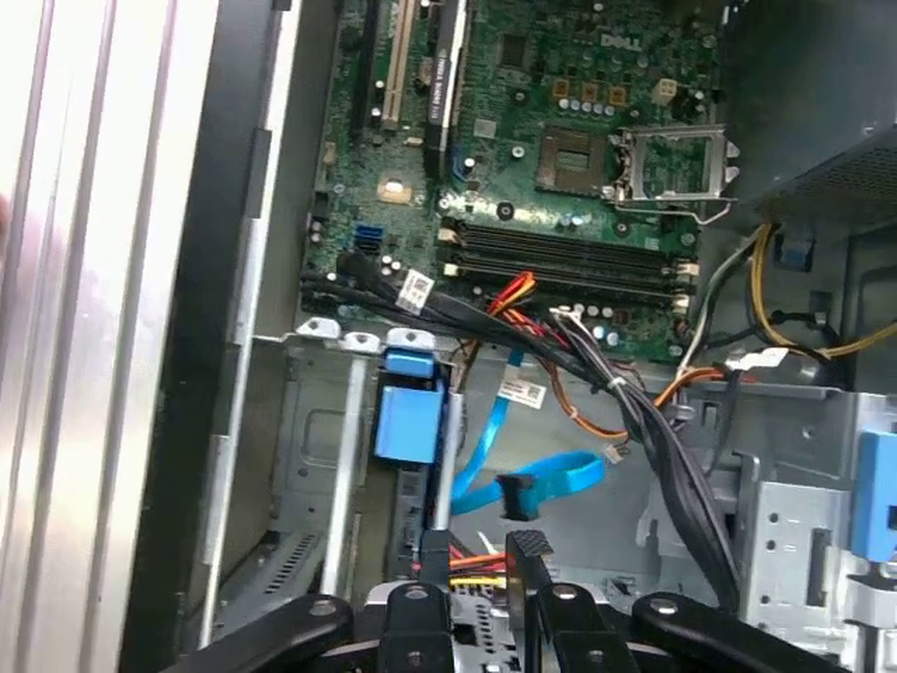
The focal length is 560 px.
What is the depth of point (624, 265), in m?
0.34
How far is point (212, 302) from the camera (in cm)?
18.7
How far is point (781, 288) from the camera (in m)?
0.36
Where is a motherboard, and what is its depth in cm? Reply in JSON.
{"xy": [509, 136], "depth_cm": 35.2}
